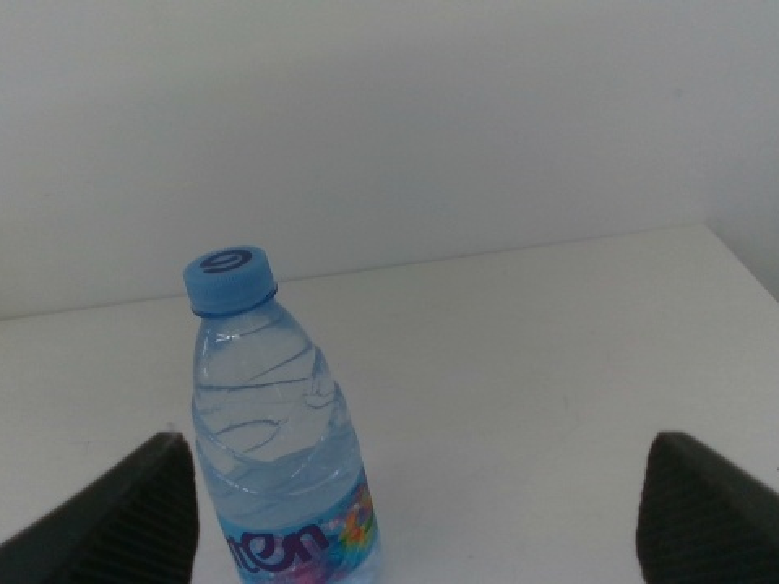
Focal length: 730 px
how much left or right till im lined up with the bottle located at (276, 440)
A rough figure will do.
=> 2 in left
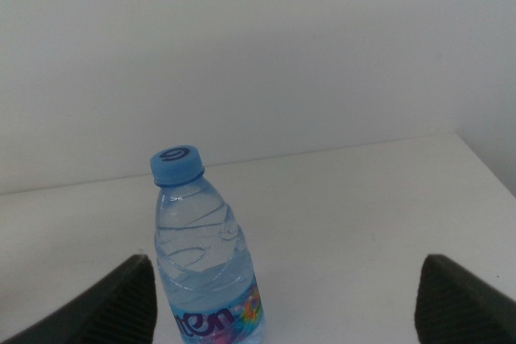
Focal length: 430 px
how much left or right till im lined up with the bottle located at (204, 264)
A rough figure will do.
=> 2 in left
